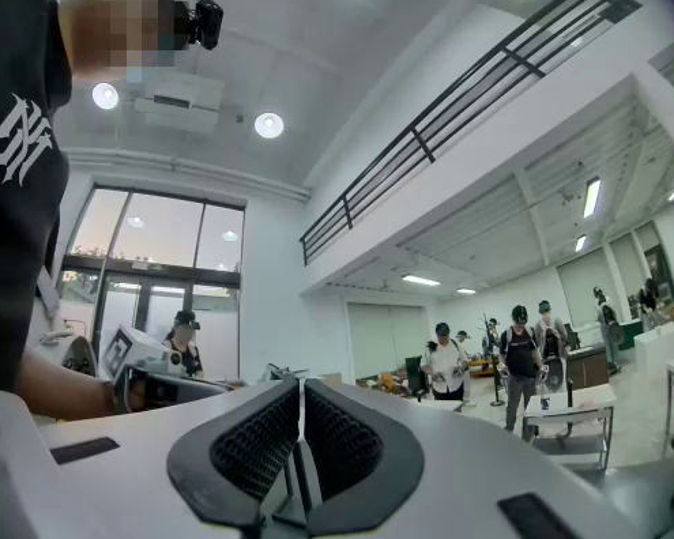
(1) depth from camera for the spot at column 259, row 151
Use m. Tell me briefly.
Solution: Close to 4.24 m.
(2) Which object lies further away from the lens, the spot at column 287, row 362 or the spot at column 466, row 260? Tell me briefly.
Solution: It's the spot at column 466, row 260.
(3) Checking: how far is the spot at column 356, row 361 from my camera right now? Use m. Tell me briefly.
Solution: I'd estimate 4.50 m.
